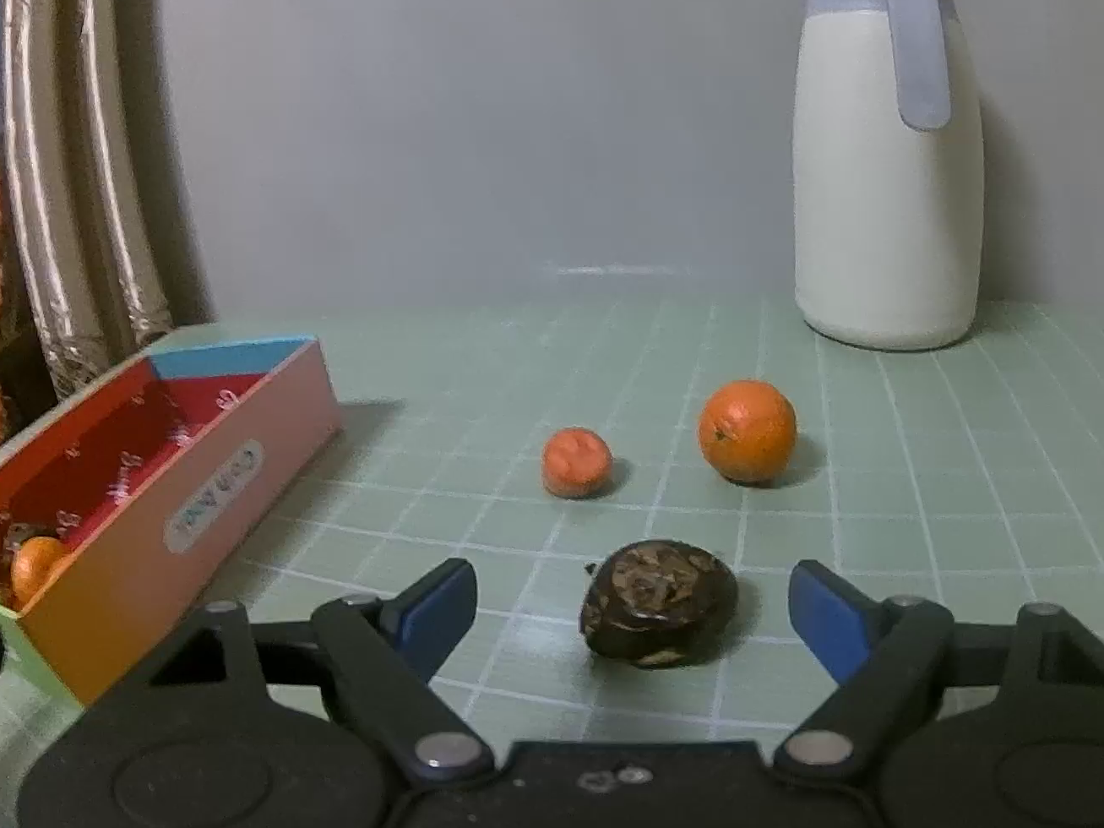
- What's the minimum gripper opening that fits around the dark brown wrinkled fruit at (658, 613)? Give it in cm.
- 4.3cm
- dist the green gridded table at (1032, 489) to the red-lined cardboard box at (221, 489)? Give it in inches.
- 14.2in
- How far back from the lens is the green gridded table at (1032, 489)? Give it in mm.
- 239mm
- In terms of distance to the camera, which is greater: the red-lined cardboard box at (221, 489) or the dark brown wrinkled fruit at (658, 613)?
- the red-lined cardboard box
